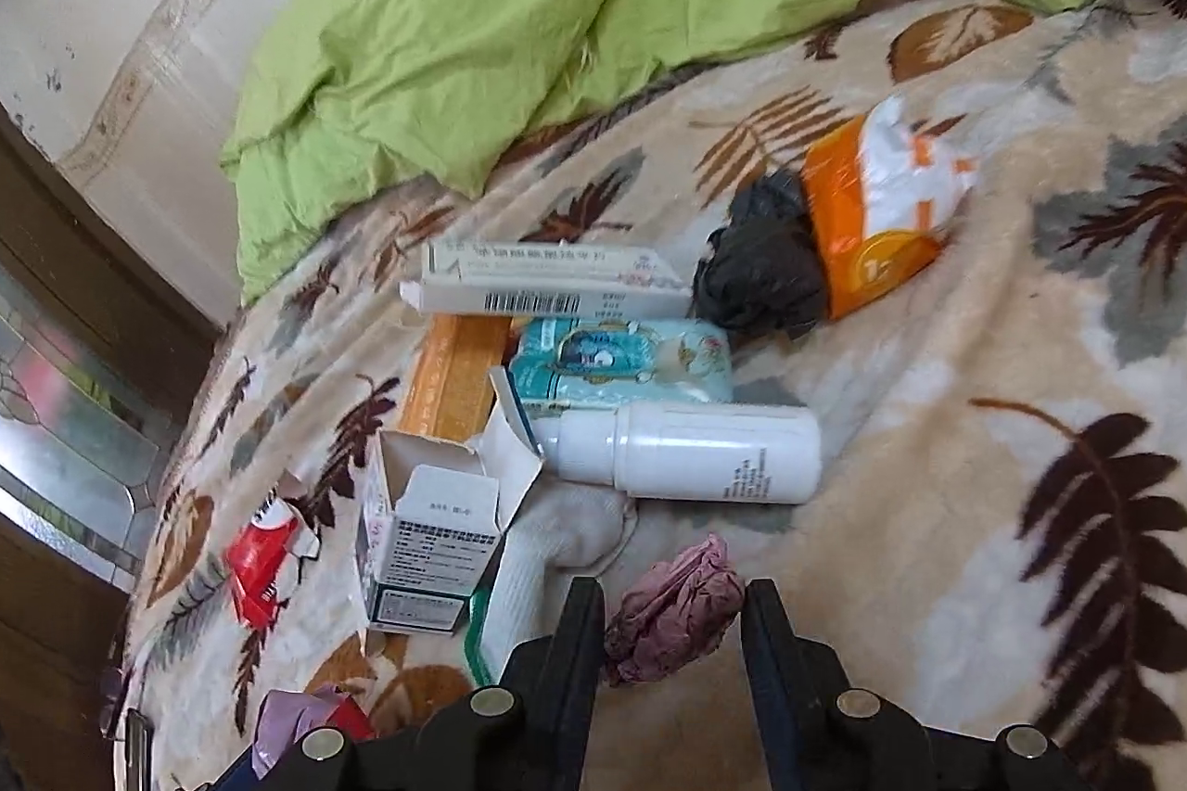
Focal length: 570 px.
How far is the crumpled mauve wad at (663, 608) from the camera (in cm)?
13.1
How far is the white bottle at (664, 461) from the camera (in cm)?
16.9
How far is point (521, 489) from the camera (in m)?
0.156
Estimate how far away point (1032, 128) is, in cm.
19.2
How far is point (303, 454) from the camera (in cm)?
33.0
